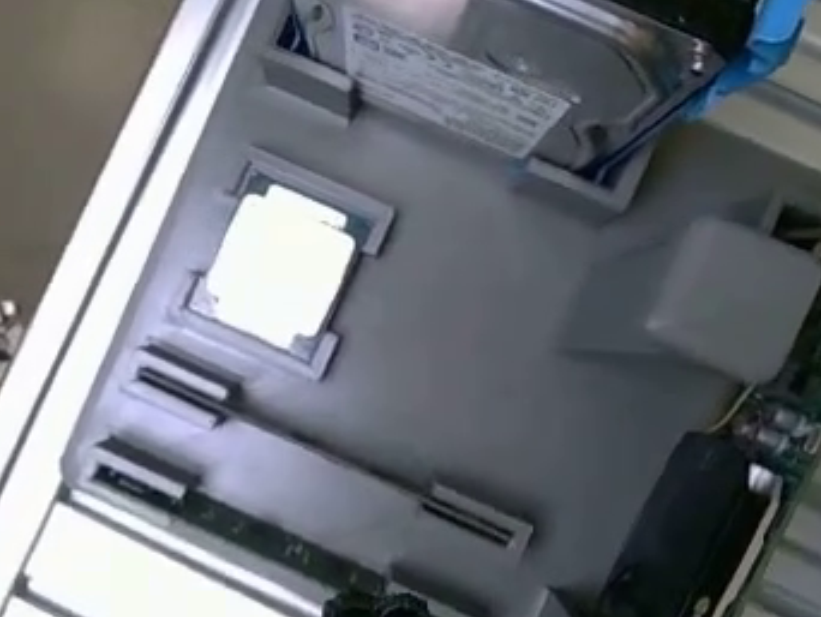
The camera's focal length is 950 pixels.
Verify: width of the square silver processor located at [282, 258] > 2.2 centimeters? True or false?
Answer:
true
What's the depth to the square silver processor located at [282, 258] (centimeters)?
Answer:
31.9 centimeters
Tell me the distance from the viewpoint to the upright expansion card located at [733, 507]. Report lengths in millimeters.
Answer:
254 millimeters
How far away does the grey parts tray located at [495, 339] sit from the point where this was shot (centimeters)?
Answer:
32.8 centimeters
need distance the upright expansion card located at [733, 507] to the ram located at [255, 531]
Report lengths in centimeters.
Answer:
15.0 centimeters
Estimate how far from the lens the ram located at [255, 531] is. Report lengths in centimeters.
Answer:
32.3 centimeters
